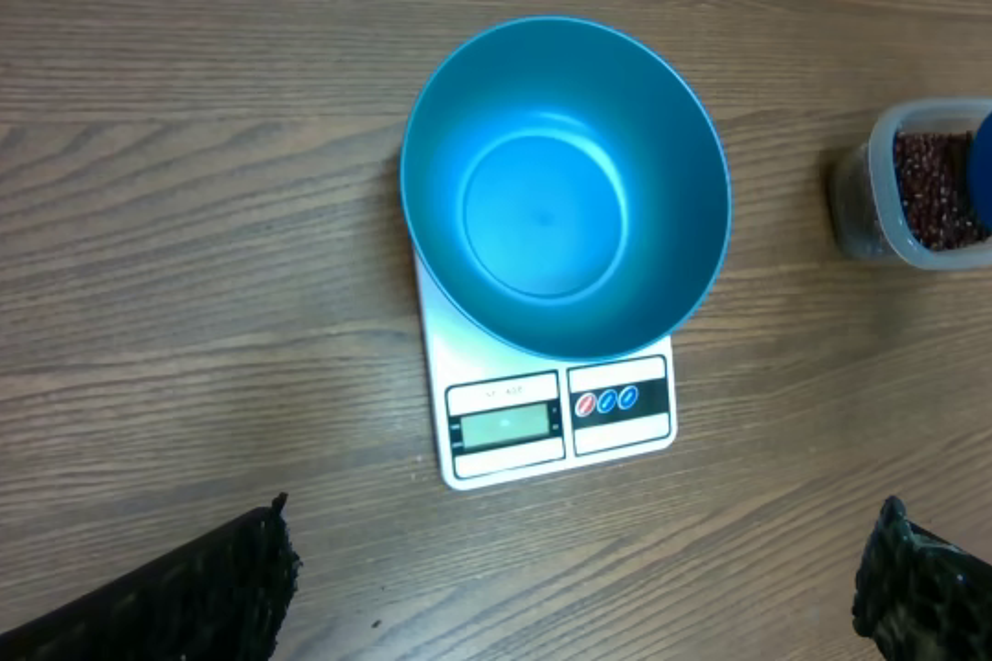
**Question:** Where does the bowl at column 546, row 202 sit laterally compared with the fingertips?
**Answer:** 2.3 centimetres to the left

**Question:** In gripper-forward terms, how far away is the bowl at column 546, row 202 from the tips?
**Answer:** 27.2 centimetres

